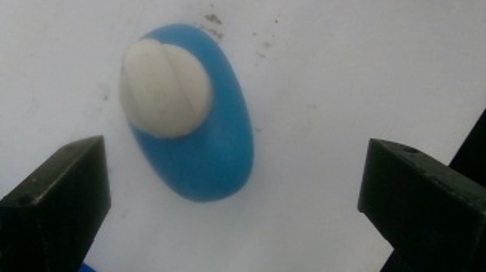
The matt white cap near (166, 90) less wide than 0.6 inches?
a: No b: Yes
a
Seen from the camera, which is farther off, the matt white cap near (166, 90) or the blue bottle near (206, 151)?
a: the matt white cap b: the blue bottle
b
How far apart, point to point, are the matt white cap near (166, 90) and the blue bottle near (206, 151)?
a: 0.8 inches b: 1.4 inches c: 2.5 inches
b
